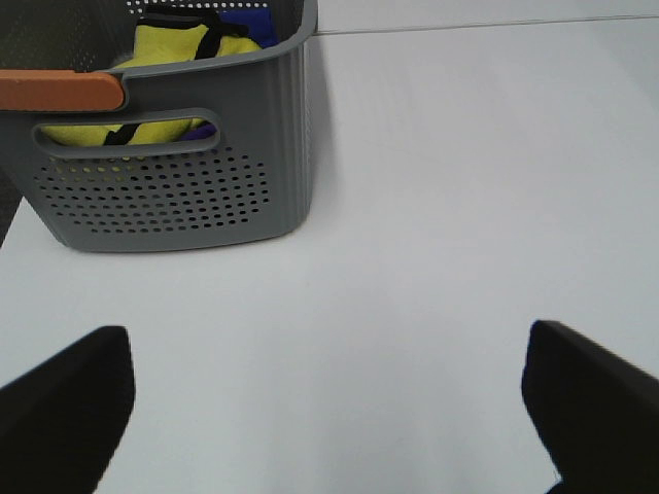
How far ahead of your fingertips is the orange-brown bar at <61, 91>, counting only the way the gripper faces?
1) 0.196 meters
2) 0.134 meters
1) 0.196 meters
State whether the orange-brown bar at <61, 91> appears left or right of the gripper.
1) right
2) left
2) left
